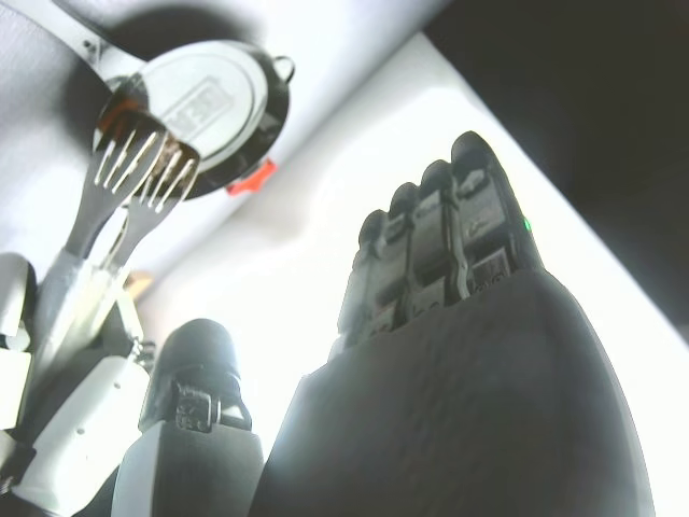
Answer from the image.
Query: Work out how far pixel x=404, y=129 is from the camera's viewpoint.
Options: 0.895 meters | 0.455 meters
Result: 0.455 meters
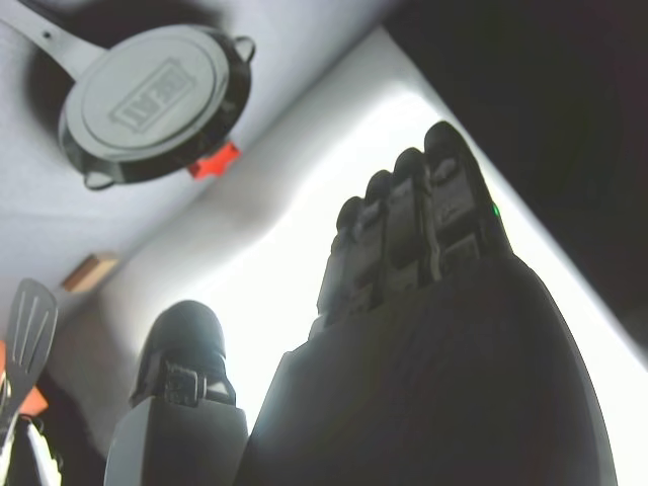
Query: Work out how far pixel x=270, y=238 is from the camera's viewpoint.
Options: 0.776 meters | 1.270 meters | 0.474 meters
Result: 0.474 meters
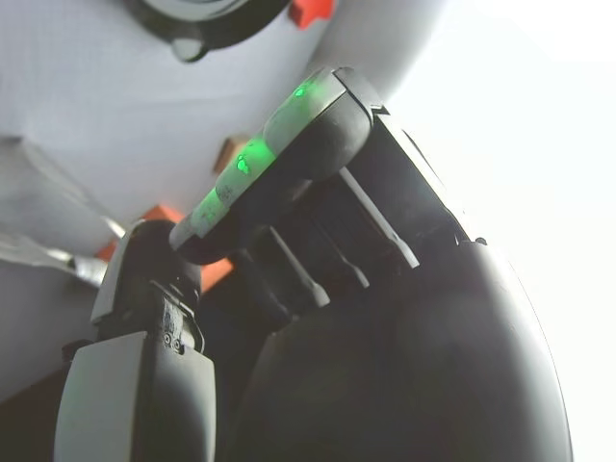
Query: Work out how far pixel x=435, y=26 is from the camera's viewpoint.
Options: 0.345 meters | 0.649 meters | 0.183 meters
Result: 0.345 meters
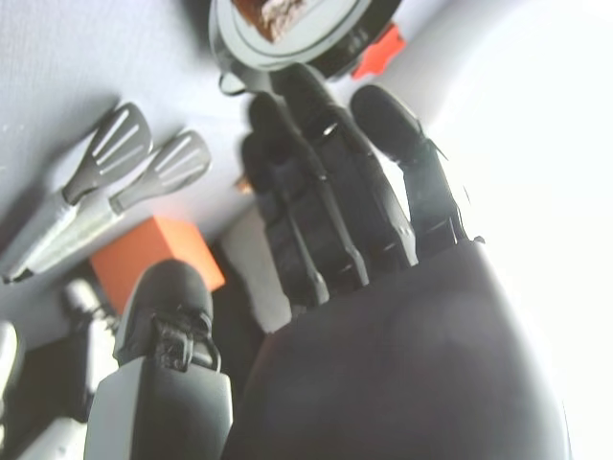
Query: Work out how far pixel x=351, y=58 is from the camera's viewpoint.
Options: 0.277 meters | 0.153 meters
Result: 0.277 meters
